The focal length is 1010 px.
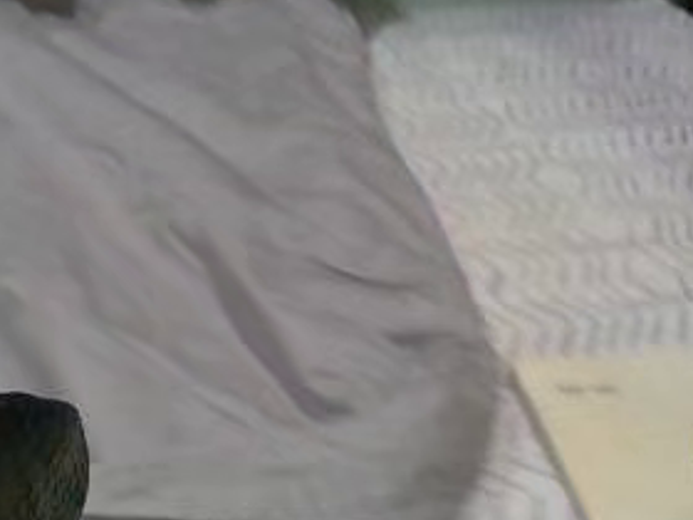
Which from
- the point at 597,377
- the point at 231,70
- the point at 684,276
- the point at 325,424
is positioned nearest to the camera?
the point at 325,424

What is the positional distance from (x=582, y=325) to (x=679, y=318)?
2.65 inches

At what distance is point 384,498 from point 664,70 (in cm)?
68.6

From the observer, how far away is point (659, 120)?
2.961 ft

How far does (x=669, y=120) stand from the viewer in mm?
904

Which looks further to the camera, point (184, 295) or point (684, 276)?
point (684, 276)

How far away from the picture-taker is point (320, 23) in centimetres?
94.4

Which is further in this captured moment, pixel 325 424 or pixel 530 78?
pixel 530 78

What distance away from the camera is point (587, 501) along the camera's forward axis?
50.5cm

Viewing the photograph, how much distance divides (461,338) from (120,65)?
42.5 centimetres

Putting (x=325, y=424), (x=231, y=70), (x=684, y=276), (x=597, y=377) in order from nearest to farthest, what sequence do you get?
(x=325, y=424) → (x=597, y=377) → (x=684, y=276) → (x=231, y=70)

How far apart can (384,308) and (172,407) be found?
0.481 ft

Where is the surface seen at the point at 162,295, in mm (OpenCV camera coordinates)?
(-111, 23, 598)

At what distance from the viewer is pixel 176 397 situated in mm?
521

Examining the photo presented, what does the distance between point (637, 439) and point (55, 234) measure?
1.256 feet

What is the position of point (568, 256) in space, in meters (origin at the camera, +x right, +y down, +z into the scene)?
(0.157, -0.001, 0.714)

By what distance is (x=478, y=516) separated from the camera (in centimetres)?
49.1

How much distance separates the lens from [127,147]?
0.739m

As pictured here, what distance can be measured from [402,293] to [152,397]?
0.570ft

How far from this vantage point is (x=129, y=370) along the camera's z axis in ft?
1.768

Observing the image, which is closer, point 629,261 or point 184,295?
point 184,295

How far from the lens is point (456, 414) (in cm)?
51.0

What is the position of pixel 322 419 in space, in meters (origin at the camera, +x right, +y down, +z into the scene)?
(-0.012, 0.081, 0.495)
